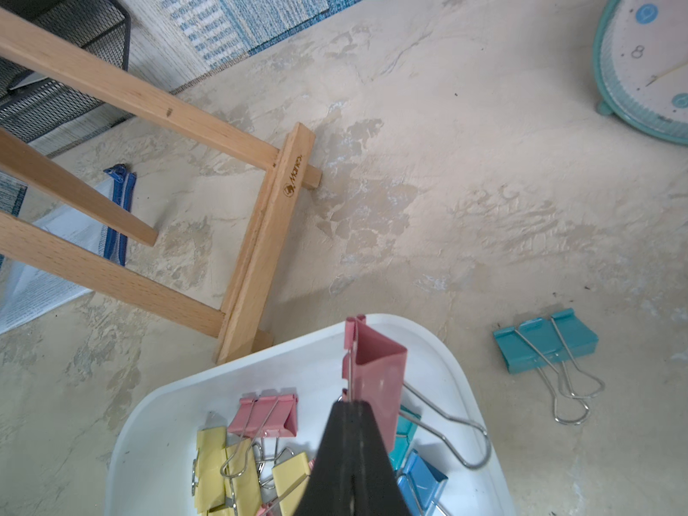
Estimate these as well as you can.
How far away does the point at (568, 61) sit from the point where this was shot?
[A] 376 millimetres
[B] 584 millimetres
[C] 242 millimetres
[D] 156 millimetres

C

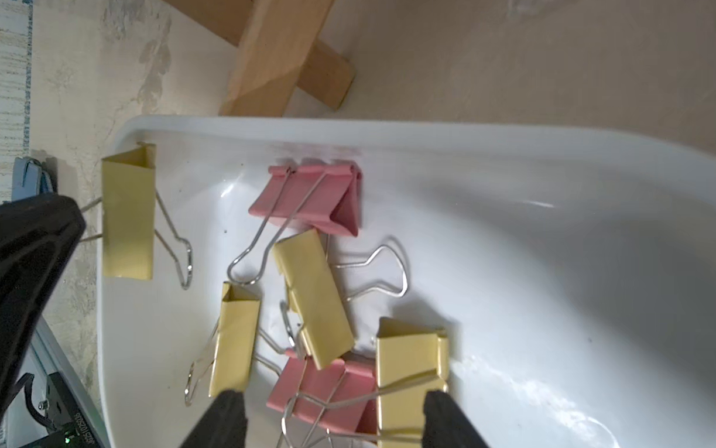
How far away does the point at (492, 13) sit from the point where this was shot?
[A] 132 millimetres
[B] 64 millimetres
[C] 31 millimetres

A

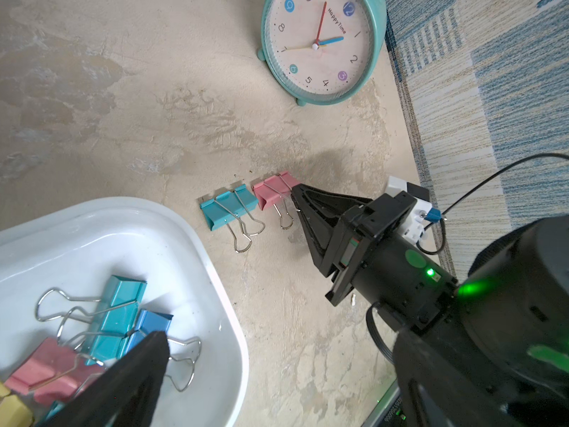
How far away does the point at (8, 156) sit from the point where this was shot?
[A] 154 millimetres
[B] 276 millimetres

A

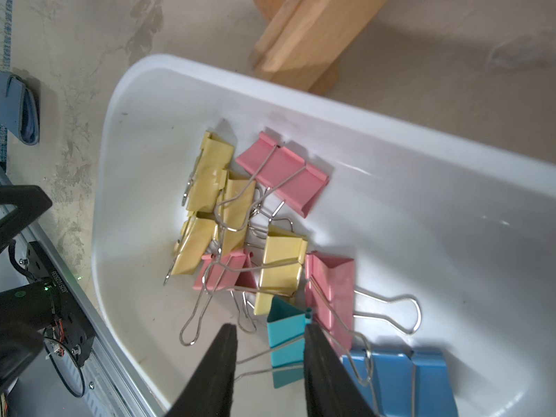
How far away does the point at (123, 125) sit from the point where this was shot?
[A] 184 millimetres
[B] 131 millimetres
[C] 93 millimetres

B

